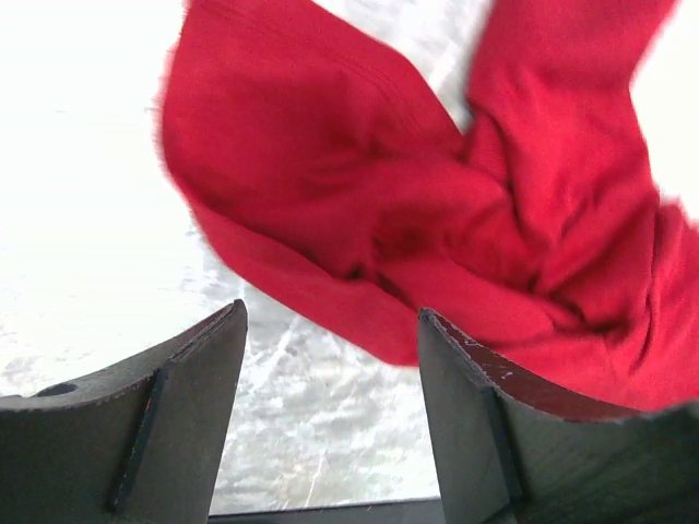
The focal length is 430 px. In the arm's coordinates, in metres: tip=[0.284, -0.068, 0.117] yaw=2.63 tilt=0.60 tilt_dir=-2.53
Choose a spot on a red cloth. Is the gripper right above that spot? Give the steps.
Red cloth: pixel (329, 177)
Spot straight below the gripper: (291, 242)
Gap right in the image: about 0.023 m
Gap up in the image: about 0.033 m
Image right, in the arm's axes = (cos(yaw), sin(yaw)) = (cos(2.63), sin(2.63)) = (-0.872, 0.490)
Image up, in the arm's axes = (-sin(yaw), cos(yaw)) = (-0.490, -0.872)
Move = gap right * image right + gap up * image up = 0.023 * (-0.872, 0.490) + 0.033 * (-0.490, -0.872) = (-0.036, -0.018) m
Target = tip + move = (0.284, -0.068) + (-0.036, -0.018) = (0.248, -0.086) m
Distance to move = sqrt((-0.036)^2 + (-0.018)^2) = 0.040 m
Lined up (within 0.02 m)? 0.040 >= 0.02, so no
